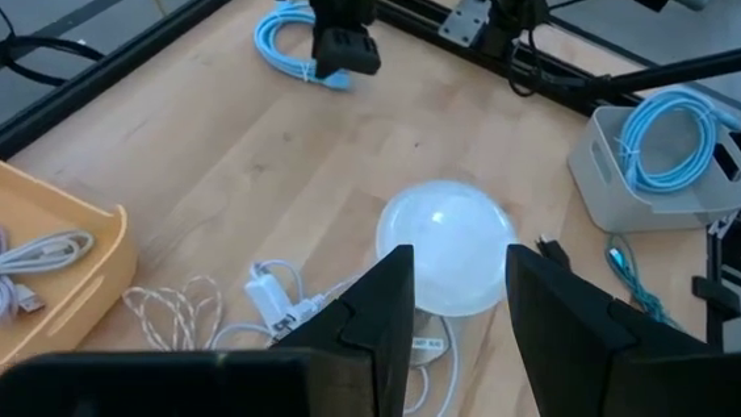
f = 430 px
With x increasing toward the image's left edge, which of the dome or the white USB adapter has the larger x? The white USB adapter
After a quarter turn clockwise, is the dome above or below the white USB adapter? Below
